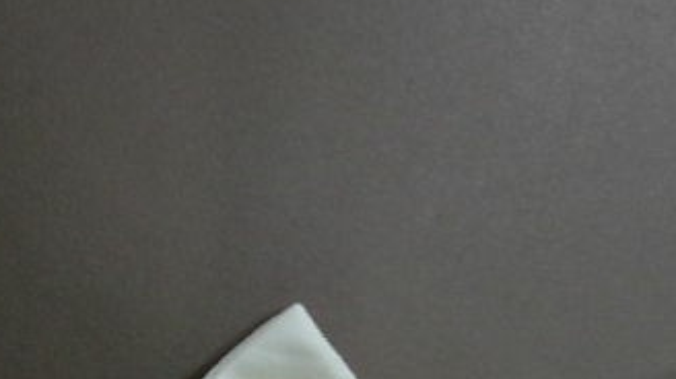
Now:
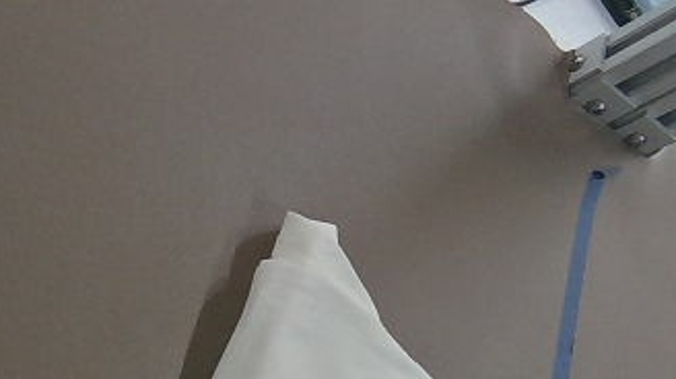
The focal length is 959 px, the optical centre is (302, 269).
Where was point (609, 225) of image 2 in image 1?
out of view
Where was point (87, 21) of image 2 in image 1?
out of view
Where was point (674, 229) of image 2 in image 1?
out of view
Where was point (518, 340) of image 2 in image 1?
out of view
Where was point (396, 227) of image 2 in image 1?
out of view
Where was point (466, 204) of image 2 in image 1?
out of view
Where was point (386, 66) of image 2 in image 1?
out of view
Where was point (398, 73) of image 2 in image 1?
out of view
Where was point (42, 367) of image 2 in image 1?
out of view
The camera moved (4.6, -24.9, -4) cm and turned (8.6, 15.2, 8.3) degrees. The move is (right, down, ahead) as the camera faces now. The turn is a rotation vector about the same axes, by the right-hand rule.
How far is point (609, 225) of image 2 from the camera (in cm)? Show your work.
In image 1: out of view, so can't triangulate
Depth ≈ 49.8 cm
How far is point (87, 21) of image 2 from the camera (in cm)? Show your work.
In image 1: out of view, so can't triangulate
Depth ≈ 35.7 cm
